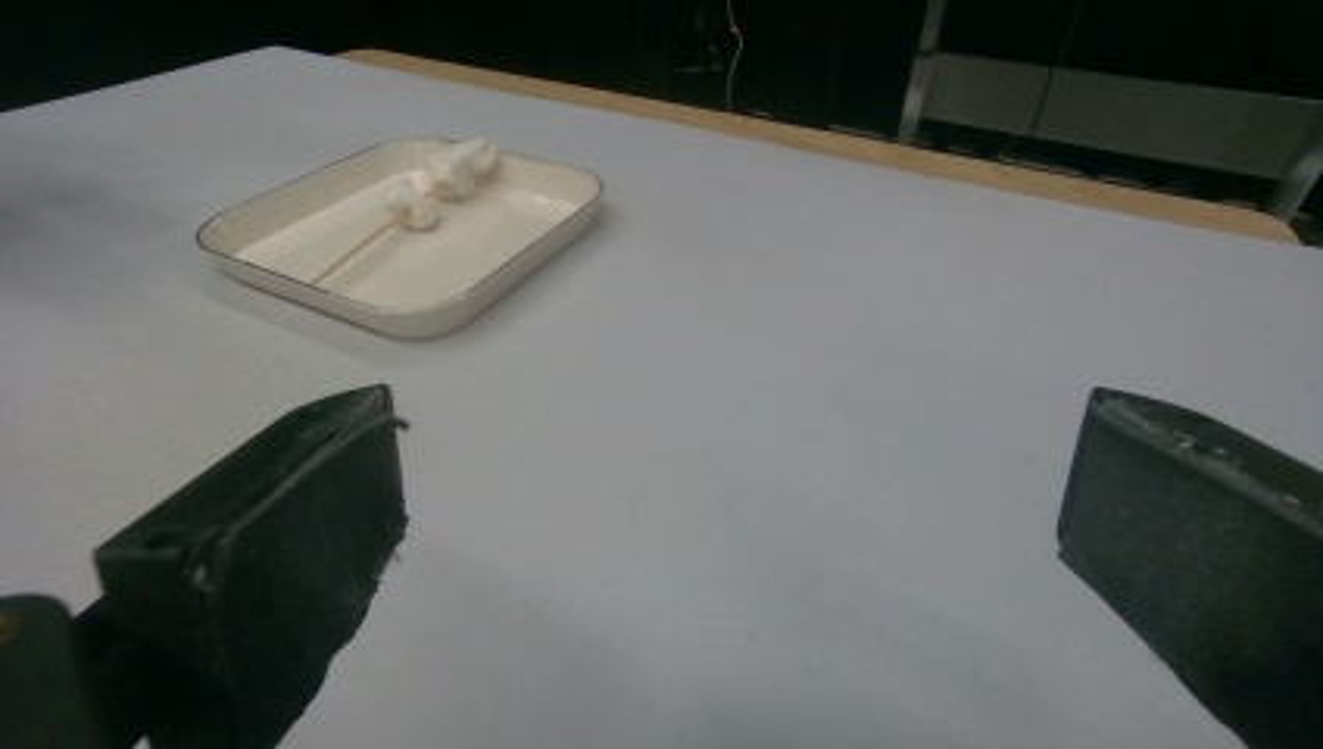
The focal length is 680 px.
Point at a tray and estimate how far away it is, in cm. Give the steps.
Position in the image: (419, 279)
Edge pixels: (198, 238), (572, 238)
Apparent span = 572 - 198 = 374 px
Actual span ≈ 17.0 cm
Distance = focal length · actual span / apparent span = 680 · 17.0 / 374 = 30.9 cm
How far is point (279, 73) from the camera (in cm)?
56.1
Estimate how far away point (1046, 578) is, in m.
0.19
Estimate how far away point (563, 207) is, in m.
0.36
